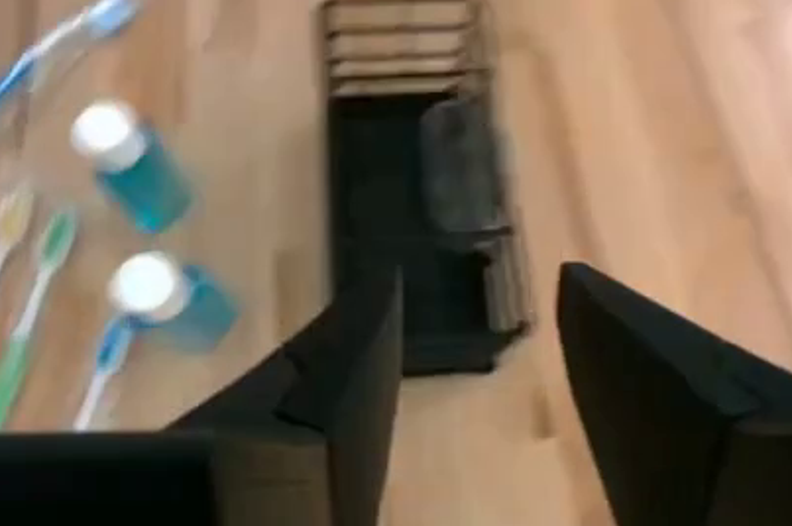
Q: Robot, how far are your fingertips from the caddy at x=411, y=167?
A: 248 mm, roughly.
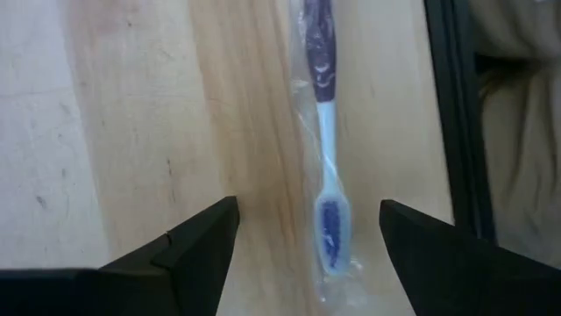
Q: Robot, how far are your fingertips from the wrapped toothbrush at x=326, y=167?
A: 19 mm, roughly.
